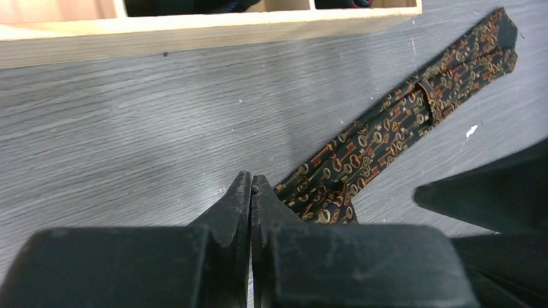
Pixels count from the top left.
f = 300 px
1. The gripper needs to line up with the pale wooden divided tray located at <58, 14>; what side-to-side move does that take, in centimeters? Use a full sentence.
The left/right displacement of the pale wooden divided tray located at <58, 14> relative to the tool tip is 9.8 centimeters left.
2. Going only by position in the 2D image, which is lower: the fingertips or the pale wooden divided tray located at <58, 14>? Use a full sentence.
In the 2D image, the fingertips appear lower than the pale wooden divided tray located at <58, 14>.
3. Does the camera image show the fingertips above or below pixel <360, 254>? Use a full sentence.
In the camera image, the fingertips are above pixel <360, 254>.
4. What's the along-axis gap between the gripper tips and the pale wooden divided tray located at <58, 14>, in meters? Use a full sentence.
The forward distance from the fingertips along the gripper's pointing direction to the pale wooden divided tray located at <58, 14> is 0.065 meters.
